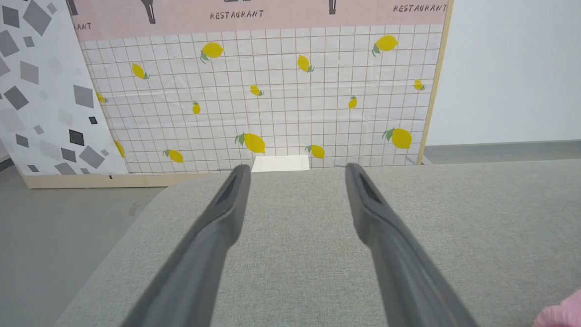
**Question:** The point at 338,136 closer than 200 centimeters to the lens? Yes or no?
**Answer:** yes

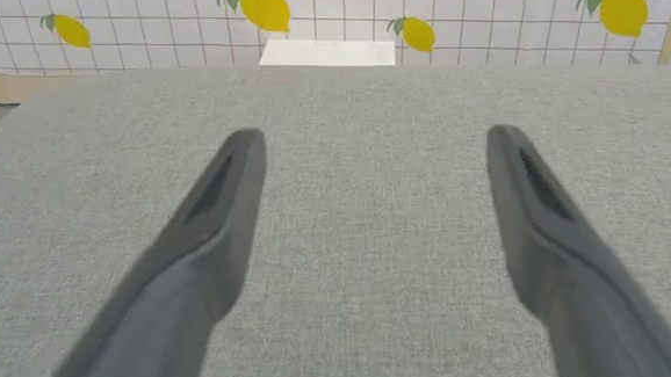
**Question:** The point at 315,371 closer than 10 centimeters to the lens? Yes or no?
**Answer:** no

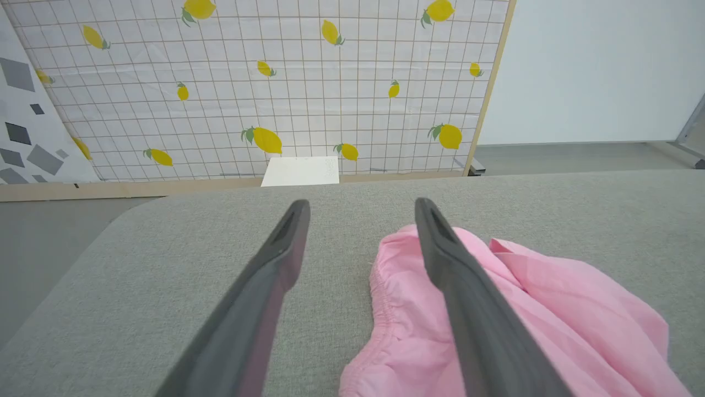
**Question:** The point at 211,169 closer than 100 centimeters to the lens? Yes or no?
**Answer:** yes

